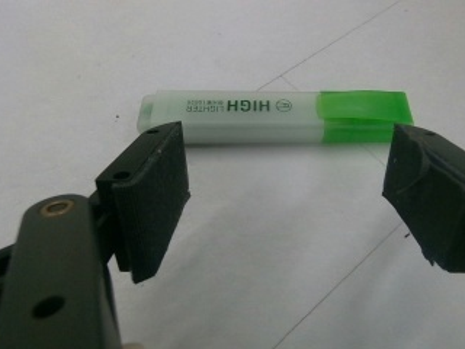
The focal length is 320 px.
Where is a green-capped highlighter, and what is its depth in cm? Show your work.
Pixel: (225, 117)
Edges: (140, 117), (411, 117)
Size in pixels = 411 - 140 = 271 px
Physical size ~ 12.0 cm
Distance = focal length * physical size / size in pixels = 320 * 12.0 / 271 = 14.2 cm
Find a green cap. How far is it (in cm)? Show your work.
Pixel: (361, 114)
Edges: (320, 116), (411, 116)
Size in pixels = 411 - 320 = 91 px
Physical size ~ 4.1 cm
Distance = focal length * physical size / size in pixels = 320 * 4.1 / 91 = 14.4 cm
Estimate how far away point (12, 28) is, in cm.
18.5
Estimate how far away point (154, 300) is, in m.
0.114
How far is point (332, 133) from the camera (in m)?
0.138
